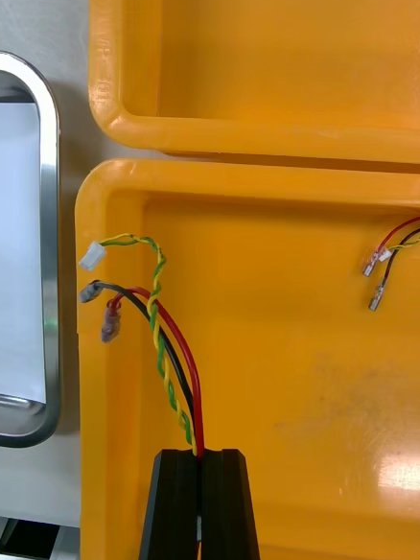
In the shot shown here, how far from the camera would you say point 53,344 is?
247 millimetres

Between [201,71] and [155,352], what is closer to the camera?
[201,71]

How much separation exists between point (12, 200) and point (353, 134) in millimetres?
217

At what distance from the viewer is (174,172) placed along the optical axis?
0.596 feet

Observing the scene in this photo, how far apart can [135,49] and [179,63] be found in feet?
0.162

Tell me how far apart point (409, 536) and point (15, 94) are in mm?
421

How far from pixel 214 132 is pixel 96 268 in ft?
0.293

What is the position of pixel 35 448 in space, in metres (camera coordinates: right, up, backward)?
(-0.142, -0.136, -0.302)

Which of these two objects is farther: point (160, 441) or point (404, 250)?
point (160, 441)

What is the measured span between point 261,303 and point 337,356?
2.53 inches

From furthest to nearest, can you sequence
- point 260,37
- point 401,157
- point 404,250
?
1. point 404,250
2. point 260,37
3. point 401,157

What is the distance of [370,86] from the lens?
22.6cm

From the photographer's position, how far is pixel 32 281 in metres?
0.267

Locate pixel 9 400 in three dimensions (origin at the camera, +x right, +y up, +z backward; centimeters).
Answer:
(-15.5, -9.3, -28.8)

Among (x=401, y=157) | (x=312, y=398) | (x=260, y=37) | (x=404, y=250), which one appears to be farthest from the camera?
(x=312, y=398)

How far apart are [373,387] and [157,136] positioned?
0.218m

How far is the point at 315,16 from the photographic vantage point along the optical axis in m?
0.220

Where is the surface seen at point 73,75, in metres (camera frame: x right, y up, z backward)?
(-0.088, 0.133, -0.240)

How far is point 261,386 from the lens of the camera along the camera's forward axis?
27.2 cm

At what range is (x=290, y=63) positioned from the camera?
22.6cm

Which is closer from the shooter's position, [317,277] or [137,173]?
[137,173]

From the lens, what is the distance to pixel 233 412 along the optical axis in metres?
0.278

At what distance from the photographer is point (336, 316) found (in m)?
0.257
